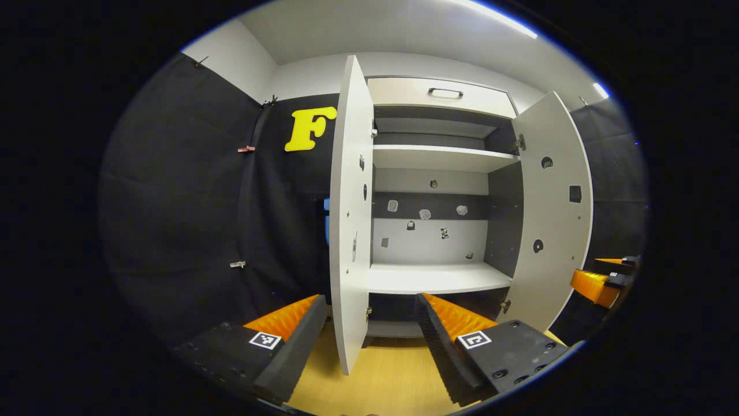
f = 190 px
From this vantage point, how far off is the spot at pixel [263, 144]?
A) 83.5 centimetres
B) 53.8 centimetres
A)
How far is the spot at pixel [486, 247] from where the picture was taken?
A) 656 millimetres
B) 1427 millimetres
A)
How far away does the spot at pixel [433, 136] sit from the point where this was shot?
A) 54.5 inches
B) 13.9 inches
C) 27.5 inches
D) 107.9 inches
C)
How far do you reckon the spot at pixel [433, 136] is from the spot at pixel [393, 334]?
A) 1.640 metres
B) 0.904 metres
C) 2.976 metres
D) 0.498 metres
B)
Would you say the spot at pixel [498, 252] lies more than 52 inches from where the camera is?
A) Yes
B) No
B)
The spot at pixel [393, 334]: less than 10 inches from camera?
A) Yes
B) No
B)
